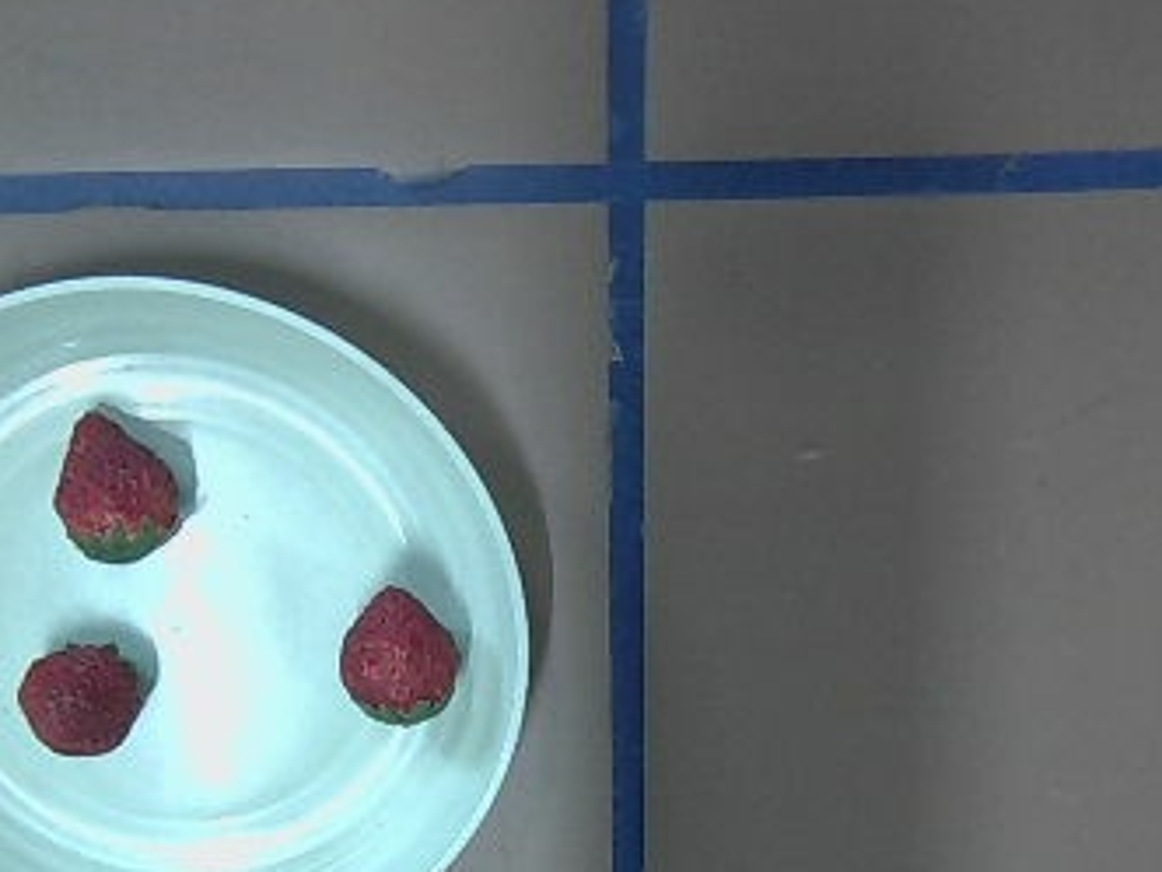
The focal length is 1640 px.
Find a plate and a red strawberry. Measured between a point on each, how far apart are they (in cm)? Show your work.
Plate: pixel (257, 824), depth ≈ 47.2 cm
Red strawberry: pixel (397, 656), depth ≈ 43.1 cm
Gap across the image ≈ 6.6 cm
Depth gap = 47.2 - 43.1 = 4.1 cm
Distance = √(gap across the image² + depth gap²) = √(6.6² + 4.1²) = 7.8 cm
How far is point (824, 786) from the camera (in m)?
0.48
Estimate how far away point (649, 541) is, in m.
0.46
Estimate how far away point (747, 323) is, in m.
0.44
